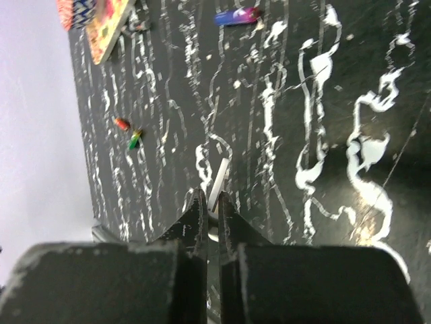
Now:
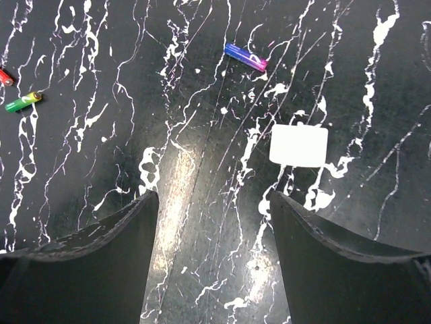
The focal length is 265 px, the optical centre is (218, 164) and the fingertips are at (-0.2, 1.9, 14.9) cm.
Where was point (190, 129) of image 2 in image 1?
[219, 116]
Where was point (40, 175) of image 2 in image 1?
[154, 190]
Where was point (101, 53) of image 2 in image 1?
[156, 81]
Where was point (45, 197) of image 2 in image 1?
[160, 206]
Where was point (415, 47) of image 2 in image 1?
out of view
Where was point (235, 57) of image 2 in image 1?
[227, 23]
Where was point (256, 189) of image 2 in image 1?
[289, 159]
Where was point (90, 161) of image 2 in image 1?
[171, 171]
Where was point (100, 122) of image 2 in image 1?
[169, 137]
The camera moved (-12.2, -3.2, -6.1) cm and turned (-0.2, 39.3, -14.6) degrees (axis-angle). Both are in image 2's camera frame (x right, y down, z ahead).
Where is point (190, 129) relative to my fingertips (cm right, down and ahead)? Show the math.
Same point in image 1: (219, 116)
Lens distortion: small
Corrected for the turn = (219, 116) rotated by (0.2, -39.3, 14.6) degrees = (24, 77)
Shift in x = 24 − 190 = -166 px
Pixels from centre = 24 − 218 = -194 px
Depth = (focal length × move right − pixels from centre × move ahead) ÷ shift = (265 × (-12.2) − (-194) × (-6.1)) ÷ (-166) = (-3233 − 1183.4) ÷ (-166) = -4416.4 ÷ (-166) = 26.6 cm
Right of the camera = (x − centre x) × depth ÷ focal length = (190 − 218) × 26.6 ÷ 265 = -2.8 cm
Down from the camera = (y − centre y) × depth ÷ focal length = (129 − 164) × 26.6 ÷ 265 = -3.5 cm
From the fingertips = (right, down, depth) − fingertips = (-2.8, -3.5, 26.6) − (-0.2, 1.9, 14.9) = (-2.6, -5.4, 11.7) cm
Between the fingers? no
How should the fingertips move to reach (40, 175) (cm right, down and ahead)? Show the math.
Same point in image 1: (154, 190)
Lens distortion: small
Corrected for the turn = (154, 190) rotated by (0.2, -39.3, 14.6) degrees = (-139, 144)
Shift in x = -139 − 40 = -179 px
Pixels from centre = -139 − 218 = -357 px
Depth = (focal length × move right − pixels from centre × move ahead) ÷ shift = (265 × (-12.2) − (-357) × (-6.1)) ÷ (-179) = (-3233 − 2177.7) ÷ (-179) = -5410.7 ÷ (-179) = 30.2 cm
Right of the camera ≈ -20.6 cm
Down from the camera ≈ 1.3 cm
From the fingertips = (right, down, depth) − fingertips = (-20.6, 1.3, 30.2) − (-0.2, 1.9, 14.9) = (-20.4, -0.6, 15.3) cm
Between the fingers? no
